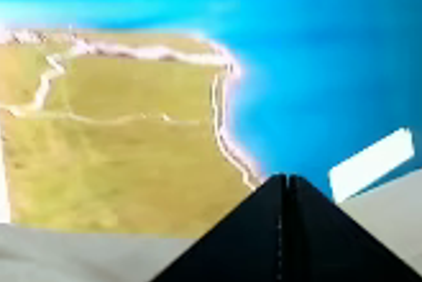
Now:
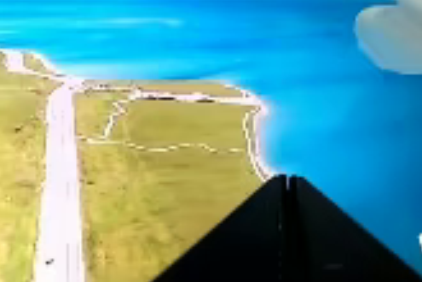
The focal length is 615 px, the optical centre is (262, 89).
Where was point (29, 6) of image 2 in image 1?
out of view
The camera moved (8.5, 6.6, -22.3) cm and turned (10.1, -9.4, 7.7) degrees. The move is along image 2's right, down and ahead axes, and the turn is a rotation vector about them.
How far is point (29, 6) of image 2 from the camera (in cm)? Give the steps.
In image 1: out of view, so can't triangulate
Depth ~ 58.0 cm
